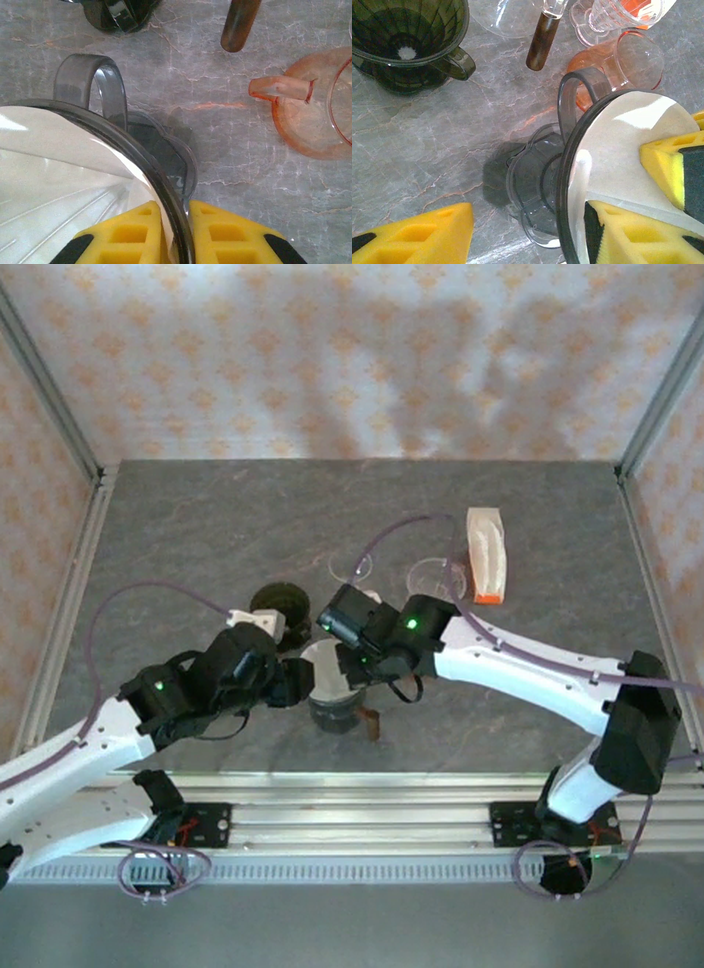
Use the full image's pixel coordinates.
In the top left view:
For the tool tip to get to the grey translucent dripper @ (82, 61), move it 1.5 in to the left, 2.4 in up and 0.8 in forward.
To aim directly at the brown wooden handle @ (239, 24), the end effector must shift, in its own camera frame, up.
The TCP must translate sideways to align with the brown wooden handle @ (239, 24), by 1.9 in to the right.
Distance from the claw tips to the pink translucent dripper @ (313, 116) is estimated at 7.6 in.
